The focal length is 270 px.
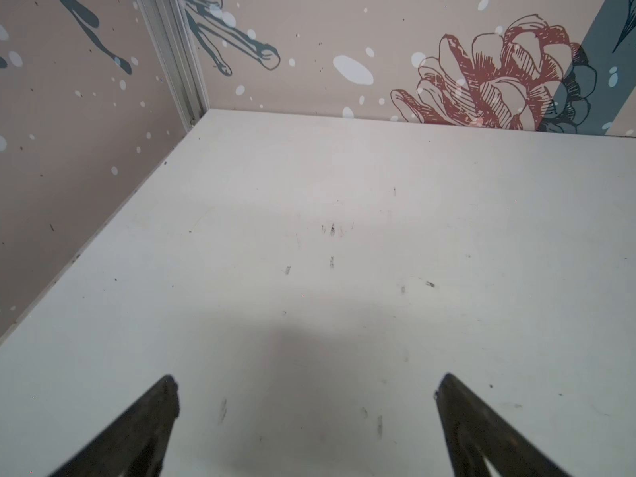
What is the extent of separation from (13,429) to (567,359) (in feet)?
1.206

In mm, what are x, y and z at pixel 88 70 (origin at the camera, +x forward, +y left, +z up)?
(291, 266, 182)

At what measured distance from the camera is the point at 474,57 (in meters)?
0.370

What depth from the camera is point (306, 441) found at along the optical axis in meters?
0.163

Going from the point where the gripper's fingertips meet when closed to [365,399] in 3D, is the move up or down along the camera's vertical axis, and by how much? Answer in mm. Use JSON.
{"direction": "down", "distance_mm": 48}

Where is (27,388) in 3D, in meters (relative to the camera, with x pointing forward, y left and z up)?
(0.177, 0.200, -0.097)

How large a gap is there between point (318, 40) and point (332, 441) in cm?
43.7

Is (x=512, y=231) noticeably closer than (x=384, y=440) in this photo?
No

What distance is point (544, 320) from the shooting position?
0.693 ft

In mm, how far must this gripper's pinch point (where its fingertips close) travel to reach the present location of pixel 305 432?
93

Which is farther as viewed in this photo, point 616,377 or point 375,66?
point 375,66

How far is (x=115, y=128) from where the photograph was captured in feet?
1.099

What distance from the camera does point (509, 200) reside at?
29.4 cm

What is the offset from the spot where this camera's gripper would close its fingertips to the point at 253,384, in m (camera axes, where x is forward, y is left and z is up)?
(0.086, 0.038, -0.043)

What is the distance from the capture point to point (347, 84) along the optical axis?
16.29 inches

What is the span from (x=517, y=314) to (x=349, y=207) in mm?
164

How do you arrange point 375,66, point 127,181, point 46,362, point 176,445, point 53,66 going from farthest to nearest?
point 375,66
point 127,181
point 53,66
point 46,362
point 176,445

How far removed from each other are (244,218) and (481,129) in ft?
1.130

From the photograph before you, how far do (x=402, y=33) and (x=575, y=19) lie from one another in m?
0.198

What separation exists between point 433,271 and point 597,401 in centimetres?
11.8

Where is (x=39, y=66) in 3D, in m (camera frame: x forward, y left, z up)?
(0.246, 0.275, 0.159)

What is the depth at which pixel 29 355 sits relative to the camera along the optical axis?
0.190 meters

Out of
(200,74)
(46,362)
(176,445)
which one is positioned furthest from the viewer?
(200,74)

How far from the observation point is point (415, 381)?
0.603 ft

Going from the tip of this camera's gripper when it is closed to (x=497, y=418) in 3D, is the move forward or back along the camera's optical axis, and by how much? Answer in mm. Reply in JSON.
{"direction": "back", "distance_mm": 19}

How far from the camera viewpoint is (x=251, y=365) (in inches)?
7.41
